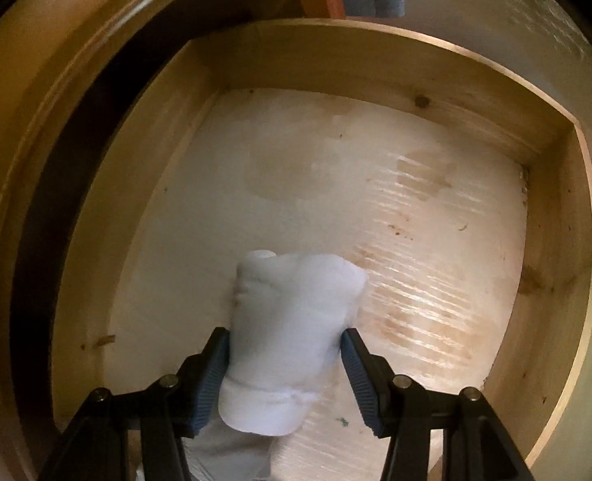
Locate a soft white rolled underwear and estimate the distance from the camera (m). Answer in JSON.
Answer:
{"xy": [289, 343], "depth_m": 0.106}

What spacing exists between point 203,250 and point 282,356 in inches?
3.96

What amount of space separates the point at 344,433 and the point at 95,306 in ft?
0.704

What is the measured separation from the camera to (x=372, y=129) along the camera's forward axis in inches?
6.35

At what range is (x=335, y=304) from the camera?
115 mm

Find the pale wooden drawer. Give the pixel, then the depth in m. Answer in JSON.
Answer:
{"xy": [371, 62], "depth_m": 0.119}

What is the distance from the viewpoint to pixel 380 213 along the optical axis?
0.489ft

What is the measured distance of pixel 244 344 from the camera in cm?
10.8

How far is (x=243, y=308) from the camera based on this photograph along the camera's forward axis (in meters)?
0.118

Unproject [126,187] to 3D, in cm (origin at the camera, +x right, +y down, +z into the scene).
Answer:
(-12.8, -4.4, 15.6)

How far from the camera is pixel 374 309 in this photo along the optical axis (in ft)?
0.448

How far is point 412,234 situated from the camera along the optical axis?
14.1cm

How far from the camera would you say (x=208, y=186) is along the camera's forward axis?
0.183m

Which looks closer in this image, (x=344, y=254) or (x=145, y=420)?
(x=145, y=420)

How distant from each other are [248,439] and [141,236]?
0.181m

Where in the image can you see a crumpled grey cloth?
[228, 469]

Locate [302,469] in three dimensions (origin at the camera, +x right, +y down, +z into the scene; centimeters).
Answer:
(0.6, 15.6, 11.7)

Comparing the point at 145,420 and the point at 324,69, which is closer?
the point at 145,420

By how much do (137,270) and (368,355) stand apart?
19.1 cm

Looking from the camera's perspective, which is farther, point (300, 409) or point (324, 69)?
point (324, 69)
